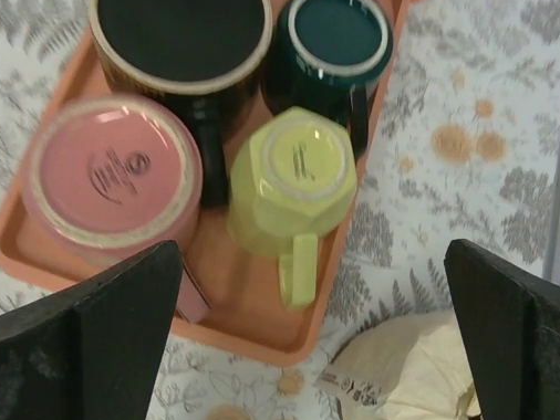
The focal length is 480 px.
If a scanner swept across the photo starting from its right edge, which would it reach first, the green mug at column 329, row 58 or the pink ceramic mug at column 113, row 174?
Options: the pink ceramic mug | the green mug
the green mug
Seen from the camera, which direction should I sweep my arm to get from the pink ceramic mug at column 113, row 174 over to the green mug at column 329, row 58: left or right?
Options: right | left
right
